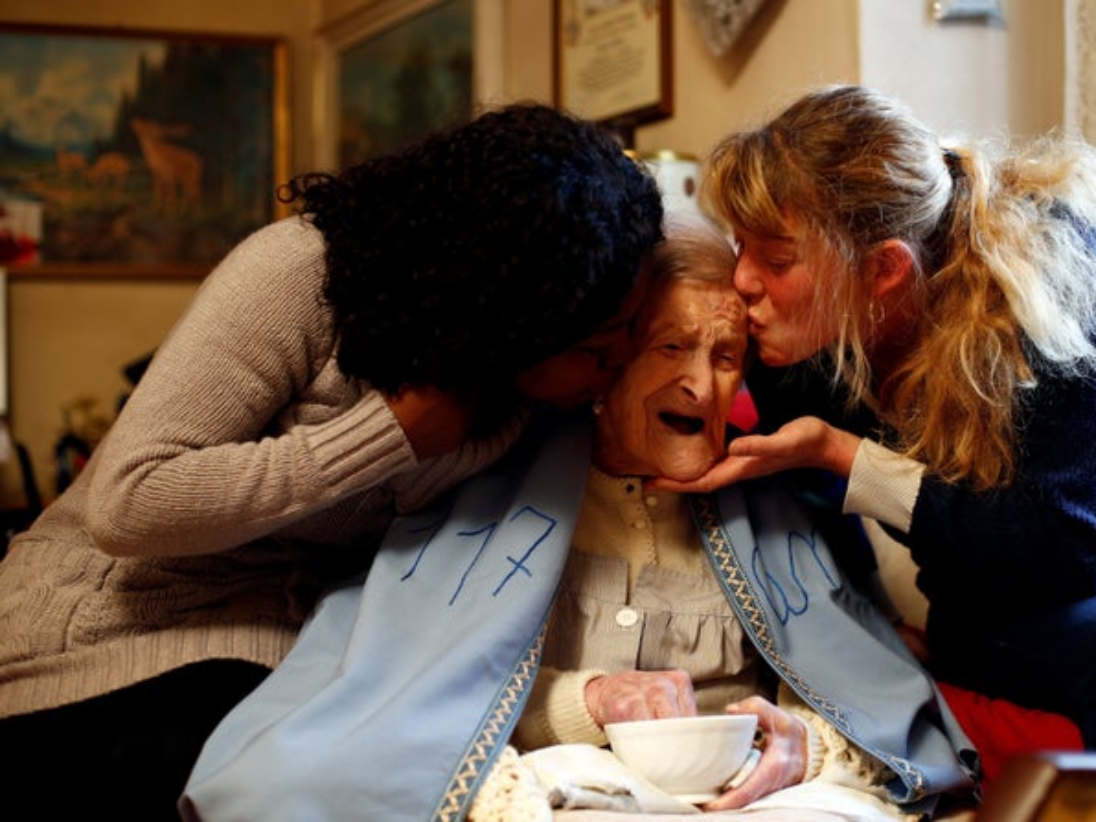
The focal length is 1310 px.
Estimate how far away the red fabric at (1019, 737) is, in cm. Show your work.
Edges: (980, 768), (1080, 731)
Actual size: about 13.9 cm
Size in the image = sqrt((1080 - 980)^2 + (768 - 731)^2) = 107 px
Depth = focal length * actual size / size in the image = 1310 * 13.9 / 107 = 170.2 cm
